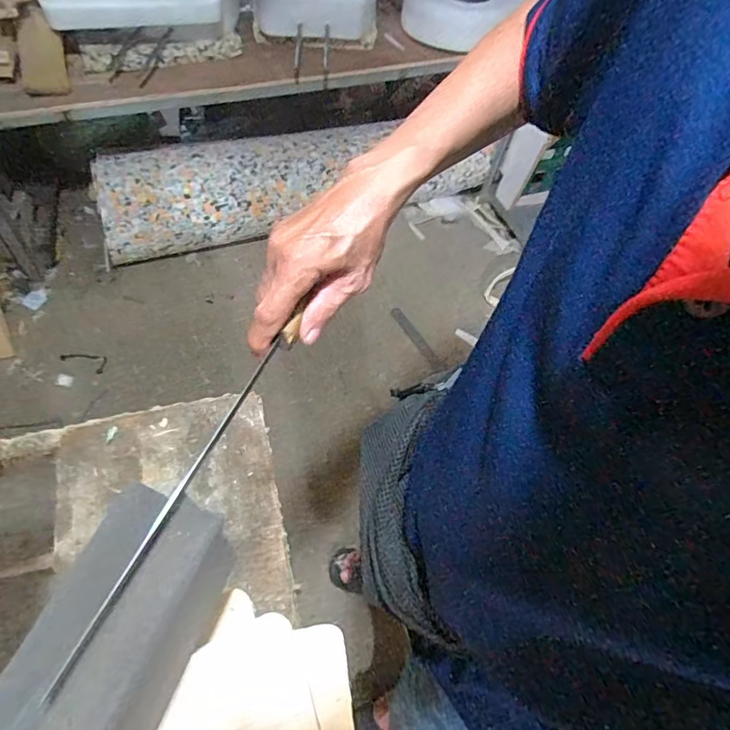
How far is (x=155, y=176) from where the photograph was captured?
1.506m

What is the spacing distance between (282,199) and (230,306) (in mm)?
426

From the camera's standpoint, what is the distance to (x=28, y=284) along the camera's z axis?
1.550 m

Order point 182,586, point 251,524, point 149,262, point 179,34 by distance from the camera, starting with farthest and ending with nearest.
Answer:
1. point 149,262
2. point 179,34
3. point 251,524
4. point 182,586

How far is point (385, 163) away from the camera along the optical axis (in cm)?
34.2

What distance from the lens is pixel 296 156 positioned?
1677 mm

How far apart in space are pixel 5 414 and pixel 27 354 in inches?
7.68

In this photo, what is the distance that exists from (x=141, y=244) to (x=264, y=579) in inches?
53.06

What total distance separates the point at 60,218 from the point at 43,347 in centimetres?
61.2

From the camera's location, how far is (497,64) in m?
0.359

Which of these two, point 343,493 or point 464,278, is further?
point 464,278

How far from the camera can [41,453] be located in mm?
609

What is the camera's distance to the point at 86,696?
0.235m

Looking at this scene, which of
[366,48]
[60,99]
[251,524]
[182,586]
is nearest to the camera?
[182,586]

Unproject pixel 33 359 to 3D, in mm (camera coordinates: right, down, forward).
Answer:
(-1055, -19, 1399)

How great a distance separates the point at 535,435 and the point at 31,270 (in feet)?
5.933

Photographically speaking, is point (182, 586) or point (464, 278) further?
point (464, 278)

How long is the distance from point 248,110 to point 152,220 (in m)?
0.760

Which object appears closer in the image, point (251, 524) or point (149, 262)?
point (251, 524)

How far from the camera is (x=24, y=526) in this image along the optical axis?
117.0 centimetres

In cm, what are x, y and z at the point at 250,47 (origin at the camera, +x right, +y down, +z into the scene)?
(-34.7, -96.1, 132.4)

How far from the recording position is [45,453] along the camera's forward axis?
0.610 m

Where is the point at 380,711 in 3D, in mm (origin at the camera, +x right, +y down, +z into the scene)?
(19, 713, 1092)
